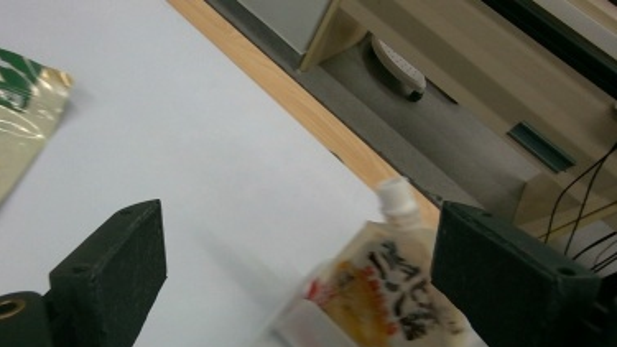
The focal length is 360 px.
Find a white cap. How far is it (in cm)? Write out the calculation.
Pixel: (395, 193)
Edges: (393, 179), (400, 214)
Size in the image = sqrt((400 - 393)^2 + (214 - 179)^2) = 36 px
Real size: about 1.9 cm
Depth = focal length * real size / size in the image = 360 * 1.9 / 36 = 19.0 cm
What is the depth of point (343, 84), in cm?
167.8
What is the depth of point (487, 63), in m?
1.177
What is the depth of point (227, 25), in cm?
54.6
